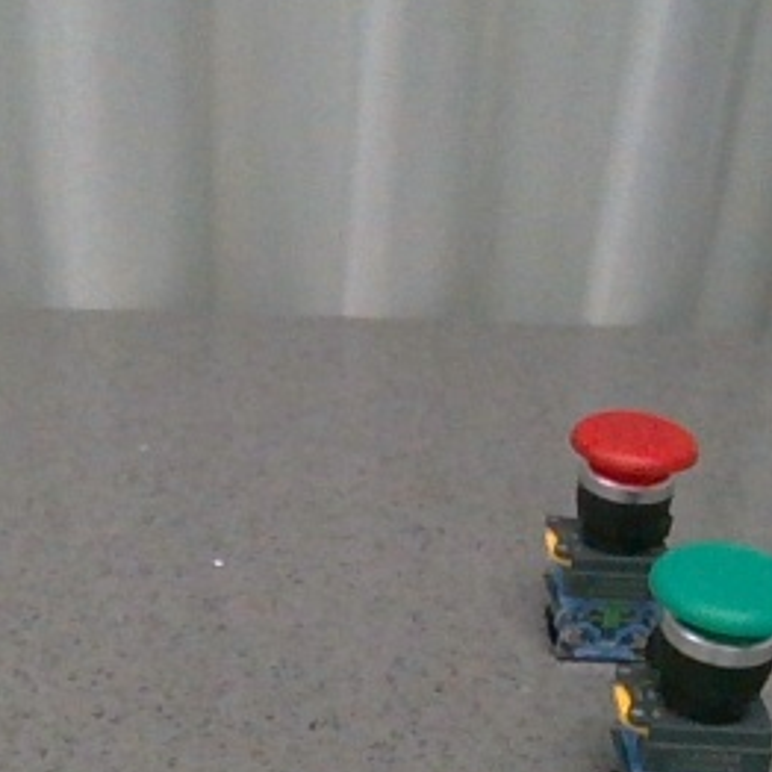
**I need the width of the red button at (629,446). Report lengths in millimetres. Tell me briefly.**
About 36 millimeters.

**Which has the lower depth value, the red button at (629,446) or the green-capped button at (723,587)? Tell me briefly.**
Closer: the green-capped button

